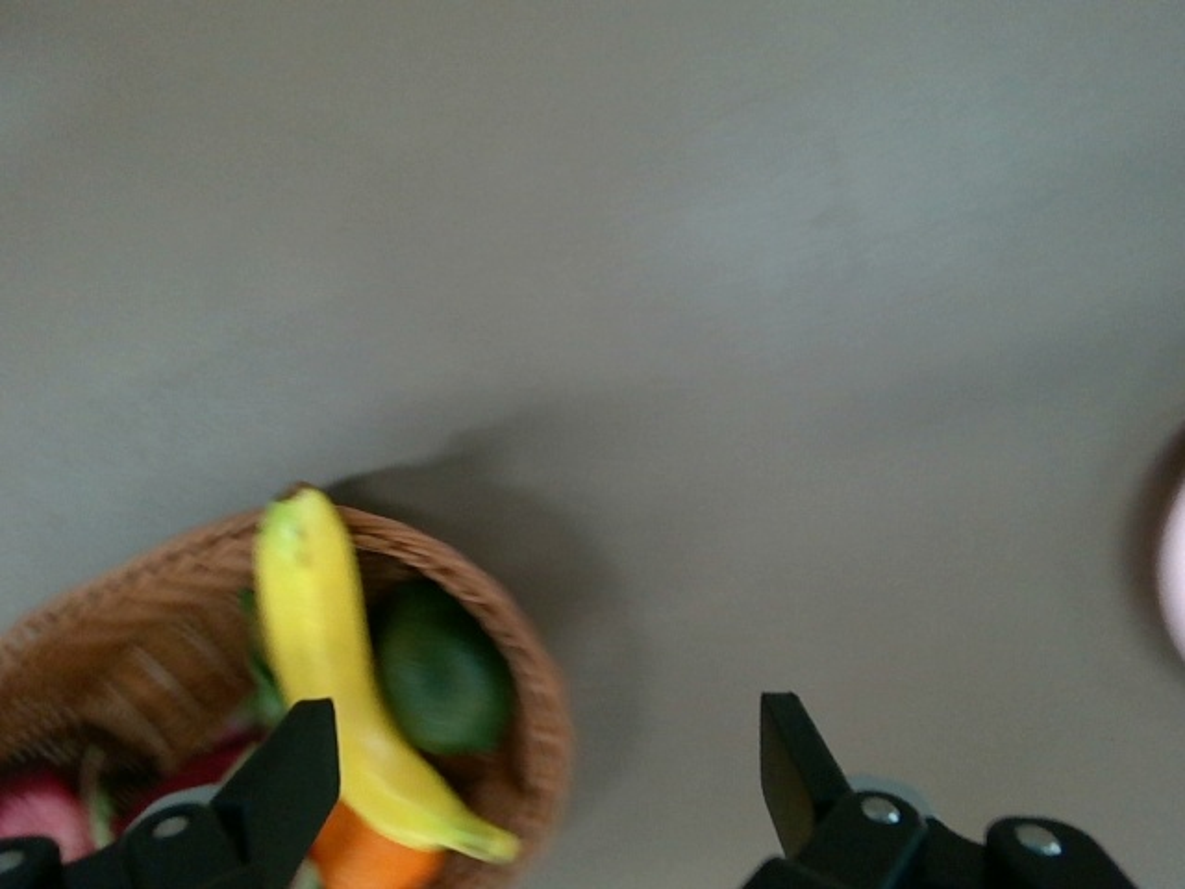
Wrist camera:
What displacement of the green fruit located at 447,684, in camera-frame left/right, up/down and forward/back, would make it coincide with the banana located at 306,563? left by 5.2 centimeters, then up by 6.5 centimeters, then back by 4.2 centimeters
Is the width of the green fruit located at 447,684 greater than 3 centimeters? Yes or no? yes
